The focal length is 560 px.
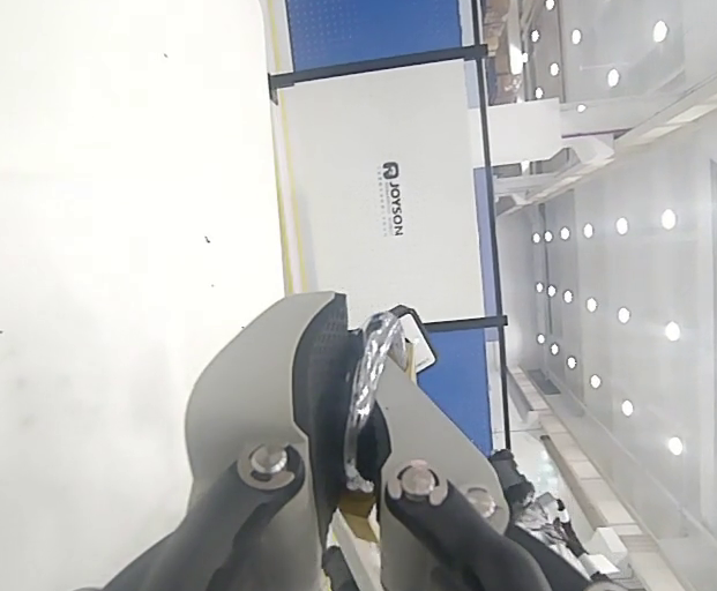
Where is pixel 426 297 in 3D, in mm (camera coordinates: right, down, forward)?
(386, 12, 3144)

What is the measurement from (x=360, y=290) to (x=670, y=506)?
16.296 feet

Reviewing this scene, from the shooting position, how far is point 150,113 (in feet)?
1.234

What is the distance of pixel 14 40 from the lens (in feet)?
0.827

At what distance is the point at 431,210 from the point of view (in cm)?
308.8

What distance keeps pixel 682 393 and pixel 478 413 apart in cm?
364.0

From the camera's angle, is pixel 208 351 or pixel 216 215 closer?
pixel 208 351

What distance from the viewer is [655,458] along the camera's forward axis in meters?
6.103

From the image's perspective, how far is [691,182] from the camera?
5.271 m

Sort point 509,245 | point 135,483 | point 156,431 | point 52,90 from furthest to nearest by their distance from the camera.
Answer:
point 509,245
point 156,431
point 135,483
point 52,90

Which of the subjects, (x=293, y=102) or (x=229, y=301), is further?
(x=293, y=102)

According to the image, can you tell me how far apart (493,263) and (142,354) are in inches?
113.78

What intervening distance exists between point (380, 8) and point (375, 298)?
1.540 m

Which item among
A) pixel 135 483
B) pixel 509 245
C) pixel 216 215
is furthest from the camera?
pixel 509 245

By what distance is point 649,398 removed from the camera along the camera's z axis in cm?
619.2

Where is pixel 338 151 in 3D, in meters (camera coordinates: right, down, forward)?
(-0.108, -0.791, 3.139)

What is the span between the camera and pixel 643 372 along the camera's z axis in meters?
6.307

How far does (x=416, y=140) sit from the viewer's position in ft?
10.037

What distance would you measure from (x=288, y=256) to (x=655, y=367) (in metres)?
4.806

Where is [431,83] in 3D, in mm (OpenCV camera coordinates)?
(387, -1121, 3023)

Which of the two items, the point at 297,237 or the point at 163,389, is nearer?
the point at 163,389

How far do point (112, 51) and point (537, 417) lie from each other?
7440 millimetres

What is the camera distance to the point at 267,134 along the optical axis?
660 mm
